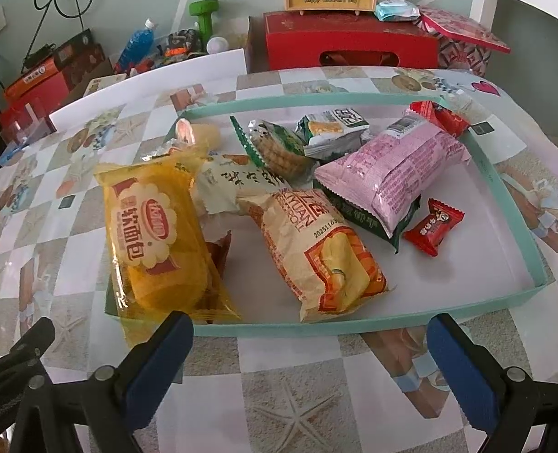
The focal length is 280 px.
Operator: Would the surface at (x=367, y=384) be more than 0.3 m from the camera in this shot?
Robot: nope
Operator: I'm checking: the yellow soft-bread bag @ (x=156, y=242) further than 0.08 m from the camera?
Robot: yep
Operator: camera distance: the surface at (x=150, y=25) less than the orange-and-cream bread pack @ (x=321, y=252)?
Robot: nope
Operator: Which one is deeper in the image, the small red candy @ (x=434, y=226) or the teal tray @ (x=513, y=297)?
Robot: the small red candy
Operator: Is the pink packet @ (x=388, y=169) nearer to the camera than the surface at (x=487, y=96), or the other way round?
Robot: the pink packet @ (x=388, y=169)
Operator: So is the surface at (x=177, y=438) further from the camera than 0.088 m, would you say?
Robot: yep
